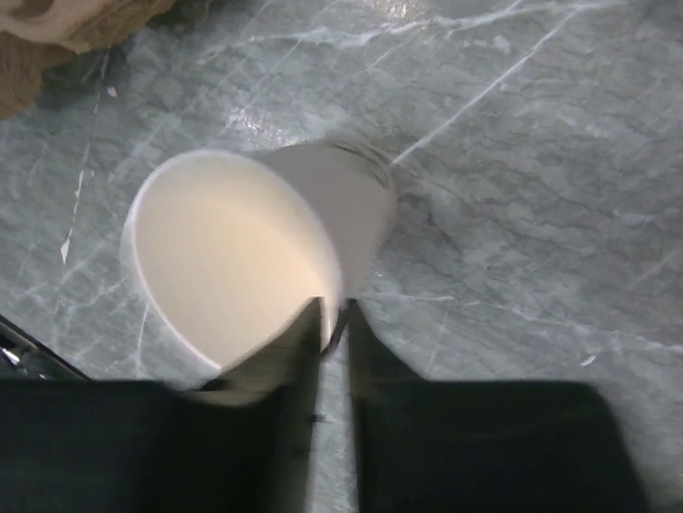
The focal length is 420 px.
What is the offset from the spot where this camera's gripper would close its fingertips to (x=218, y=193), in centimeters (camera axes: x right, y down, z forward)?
(-4.2, -4.0, 0.3)

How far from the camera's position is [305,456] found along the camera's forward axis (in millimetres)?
100

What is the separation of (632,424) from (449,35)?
0.239 metres

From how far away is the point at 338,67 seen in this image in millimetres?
218

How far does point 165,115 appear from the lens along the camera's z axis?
25.7 centimetres

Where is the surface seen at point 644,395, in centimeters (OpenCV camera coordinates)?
(16.6, 8.0, 23.4)

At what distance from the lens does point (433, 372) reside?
26.9 cm

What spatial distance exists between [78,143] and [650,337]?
1.220 feet

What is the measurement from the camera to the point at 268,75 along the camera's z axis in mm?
230

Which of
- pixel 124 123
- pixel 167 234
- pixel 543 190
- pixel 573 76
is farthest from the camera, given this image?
pixel 124 123

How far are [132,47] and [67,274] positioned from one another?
0.630ft

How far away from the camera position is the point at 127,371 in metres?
0.359

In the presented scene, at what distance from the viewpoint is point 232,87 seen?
238 mm

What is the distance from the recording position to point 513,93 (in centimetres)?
19.9

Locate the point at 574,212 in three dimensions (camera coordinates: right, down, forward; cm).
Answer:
(11.3, -2.1, 21.0)

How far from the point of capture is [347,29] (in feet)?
0.688

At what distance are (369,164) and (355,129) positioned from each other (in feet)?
0.065

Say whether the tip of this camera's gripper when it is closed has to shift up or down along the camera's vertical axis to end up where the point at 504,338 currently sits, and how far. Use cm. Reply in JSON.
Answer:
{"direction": "down", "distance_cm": 3.1}

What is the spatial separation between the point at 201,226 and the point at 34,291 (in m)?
0.300

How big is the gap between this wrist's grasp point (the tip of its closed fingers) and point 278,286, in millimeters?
23

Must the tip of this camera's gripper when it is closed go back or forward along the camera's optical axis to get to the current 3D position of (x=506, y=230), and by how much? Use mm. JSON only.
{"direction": "forward", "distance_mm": 74}

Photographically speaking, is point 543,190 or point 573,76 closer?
point 573,76

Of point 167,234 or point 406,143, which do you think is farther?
point 406,143

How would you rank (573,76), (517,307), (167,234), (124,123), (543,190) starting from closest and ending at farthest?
(167,234), (573,76), (543,190), (517,307), (124,123)

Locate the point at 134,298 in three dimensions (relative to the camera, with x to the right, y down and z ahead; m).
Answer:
(-0.166, 0.035, 0.324)

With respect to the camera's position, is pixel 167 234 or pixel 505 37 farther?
pixel 505 37
